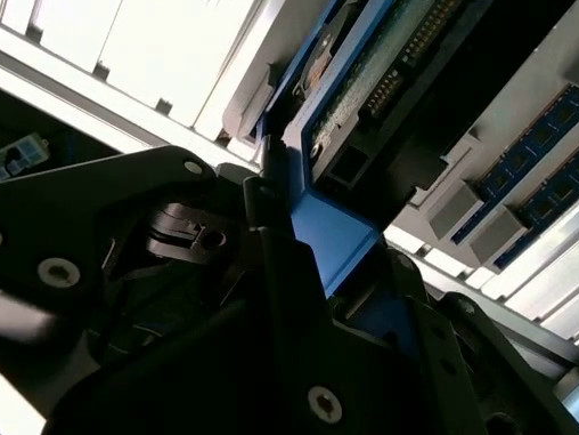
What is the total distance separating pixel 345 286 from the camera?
131 mm

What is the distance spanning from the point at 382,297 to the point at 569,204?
0.201 m

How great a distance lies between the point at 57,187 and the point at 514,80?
0.821 feet

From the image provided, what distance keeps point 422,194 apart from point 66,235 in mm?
238

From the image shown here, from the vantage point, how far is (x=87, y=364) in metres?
0.066

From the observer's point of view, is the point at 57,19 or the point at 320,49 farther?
the point at 57,19

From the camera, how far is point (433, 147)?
0.112 meters

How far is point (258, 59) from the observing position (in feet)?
0.818

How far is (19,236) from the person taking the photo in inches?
2.70

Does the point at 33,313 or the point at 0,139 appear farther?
the point at 0,139

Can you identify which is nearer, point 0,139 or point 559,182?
point 559,182

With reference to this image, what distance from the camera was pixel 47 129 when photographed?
1.114m

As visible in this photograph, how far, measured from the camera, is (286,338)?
0.072 meters

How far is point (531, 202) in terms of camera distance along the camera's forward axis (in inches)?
11.24

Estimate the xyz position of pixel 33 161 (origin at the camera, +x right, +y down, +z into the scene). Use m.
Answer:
(-0.664, -0.145, 1.138)

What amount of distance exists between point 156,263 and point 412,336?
0.059 meters

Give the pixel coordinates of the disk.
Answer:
[410, 47]

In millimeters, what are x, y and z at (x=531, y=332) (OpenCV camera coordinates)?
(193, 92, 364)
